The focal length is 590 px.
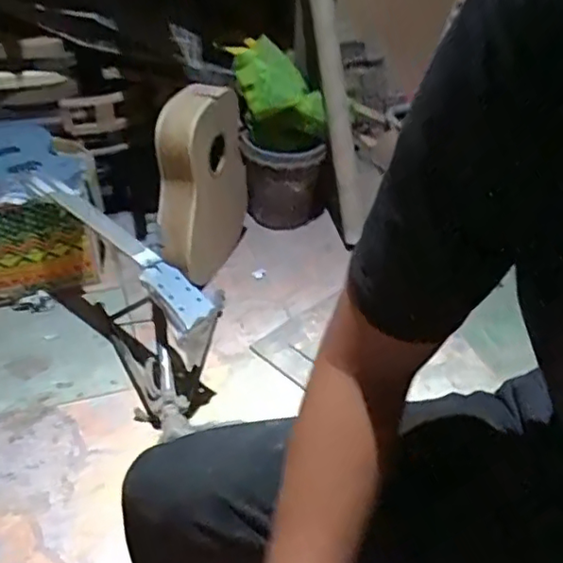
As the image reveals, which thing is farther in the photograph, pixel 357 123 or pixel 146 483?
pixel 357 123

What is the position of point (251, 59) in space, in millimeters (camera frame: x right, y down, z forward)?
(-84, -629, 1655)

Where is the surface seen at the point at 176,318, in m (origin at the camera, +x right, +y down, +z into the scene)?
(-0.198, 0.070, 1.103)

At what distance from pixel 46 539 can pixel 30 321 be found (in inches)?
23.25

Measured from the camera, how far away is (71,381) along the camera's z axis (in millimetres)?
1301

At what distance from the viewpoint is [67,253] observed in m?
1.468

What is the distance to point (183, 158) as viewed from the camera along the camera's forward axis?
1334mm

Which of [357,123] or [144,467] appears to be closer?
[144,467]

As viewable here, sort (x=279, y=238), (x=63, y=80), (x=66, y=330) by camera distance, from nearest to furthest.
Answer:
(x=66, y=330), (x=63, y=80), (x=279, y=238)

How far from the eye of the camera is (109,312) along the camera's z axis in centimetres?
143.8

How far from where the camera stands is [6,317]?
1452mm

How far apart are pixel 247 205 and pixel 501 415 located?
1.328 meters

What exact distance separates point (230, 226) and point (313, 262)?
0.263 m

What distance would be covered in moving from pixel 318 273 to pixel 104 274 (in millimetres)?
588

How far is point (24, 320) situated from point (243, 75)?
0.871 metres

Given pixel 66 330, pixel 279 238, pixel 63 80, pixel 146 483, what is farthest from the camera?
pixel 279 238

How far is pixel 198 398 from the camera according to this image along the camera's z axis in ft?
4.151

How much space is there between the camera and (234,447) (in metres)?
0.554

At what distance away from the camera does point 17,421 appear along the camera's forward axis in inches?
47.42

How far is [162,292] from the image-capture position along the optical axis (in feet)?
3.666

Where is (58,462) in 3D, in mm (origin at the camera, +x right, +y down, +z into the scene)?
(-433, 351, 1137)

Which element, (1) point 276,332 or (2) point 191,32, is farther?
(2) point 191,32

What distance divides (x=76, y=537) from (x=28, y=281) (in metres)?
0.693
